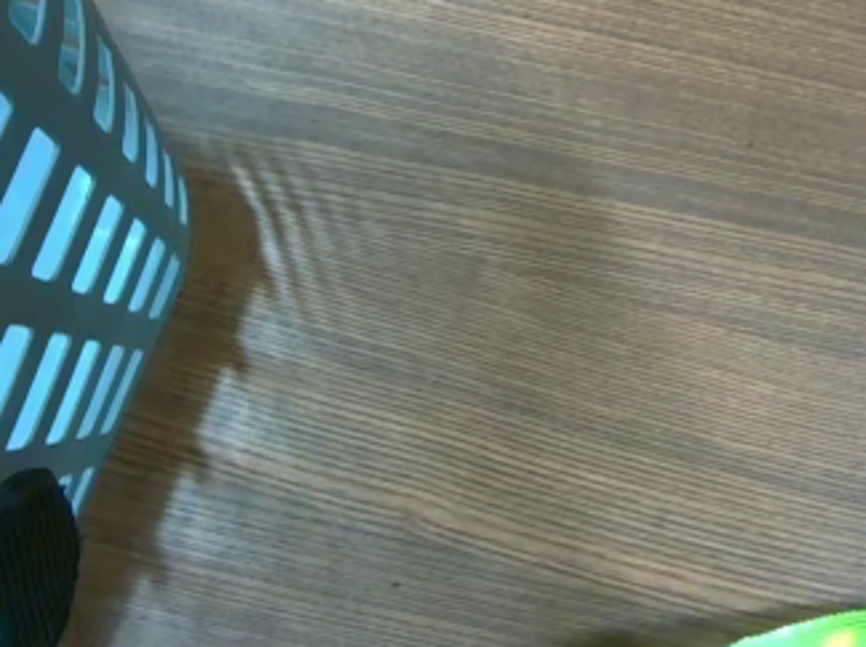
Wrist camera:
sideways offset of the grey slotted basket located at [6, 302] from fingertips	4.0in left
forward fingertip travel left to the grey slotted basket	3.1in
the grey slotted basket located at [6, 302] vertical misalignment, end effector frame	0.9in down
